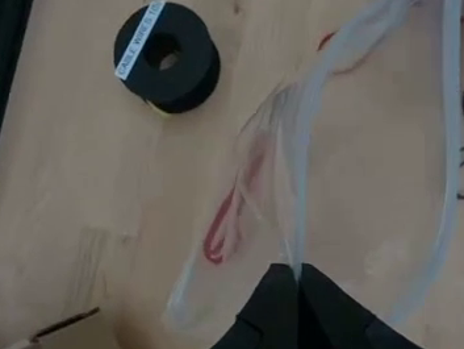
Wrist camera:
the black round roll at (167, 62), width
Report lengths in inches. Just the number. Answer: 2.9
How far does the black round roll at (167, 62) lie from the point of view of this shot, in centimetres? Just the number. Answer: 29.5
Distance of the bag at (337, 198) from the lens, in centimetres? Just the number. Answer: 30.6
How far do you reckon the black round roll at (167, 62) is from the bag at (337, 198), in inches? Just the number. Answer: 6.0
